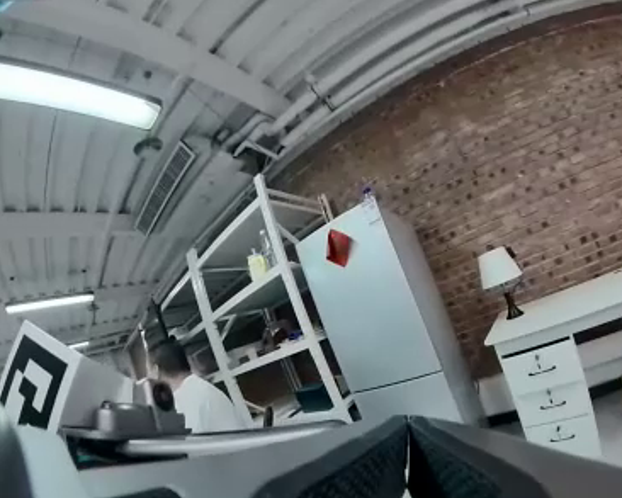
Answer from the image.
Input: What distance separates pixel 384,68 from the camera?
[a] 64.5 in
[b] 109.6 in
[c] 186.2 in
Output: [a]
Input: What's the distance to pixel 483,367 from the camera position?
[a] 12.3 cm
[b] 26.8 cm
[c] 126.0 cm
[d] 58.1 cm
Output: [c]
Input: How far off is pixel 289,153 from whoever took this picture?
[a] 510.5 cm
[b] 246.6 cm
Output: [b]
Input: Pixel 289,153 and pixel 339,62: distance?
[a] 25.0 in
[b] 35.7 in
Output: [b]
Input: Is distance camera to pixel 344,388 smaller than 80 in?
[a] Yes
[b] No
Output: [a]
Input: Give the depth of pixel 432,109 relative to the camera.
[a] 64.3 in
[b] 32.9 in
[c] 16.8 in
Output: [a]
